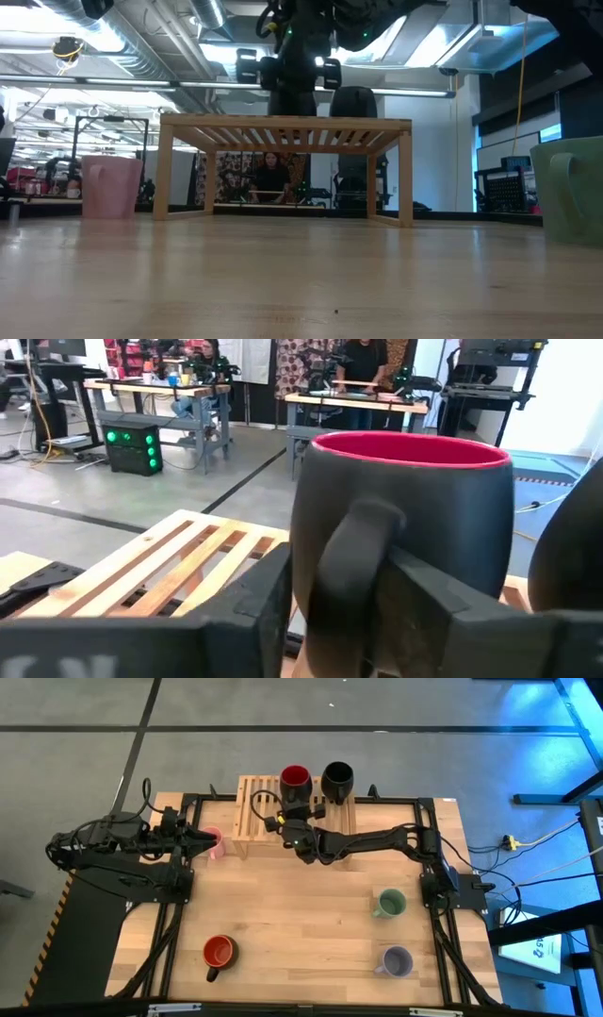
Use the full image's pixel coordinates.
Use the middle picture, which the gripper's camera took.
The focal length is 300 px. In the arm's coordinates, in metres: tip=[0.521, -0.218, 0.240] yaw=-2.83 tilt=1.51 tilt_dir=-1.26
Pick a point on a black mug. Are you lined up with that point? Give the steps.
Black mug: pixel (574, 555)
Going straight down, the gripper lands at: (330, 559)
Offset right in the picture: about 0.128 m
Offset up in the picture: about 0.035 m
Picture right, in the arm's axes = (cos(yaw), sin(yaw)) = (cos(-2.83), sin(-2.83)) = (-0.952, -0.307)
Picture up, in the arm's axes = (-sin(yaw), cos(yaw)) = (0.307, -0.952)
Move = offset right * picture right + offset up * picture up = 0.128 * (-0.952, -0.307) + 0.035 * (0.307, -0.952) = (-0.111, -0.073) m
Target = tip + move = (0.521, -0.218) + (-0.111, -0.073) = (0.410, -0.291) m
Distance to move = sqrt((-0.111)^2 + (-0.073)^2) = 0.133 m
Lined up (within 0.02 m)? 0.133 >= 0.02, so no
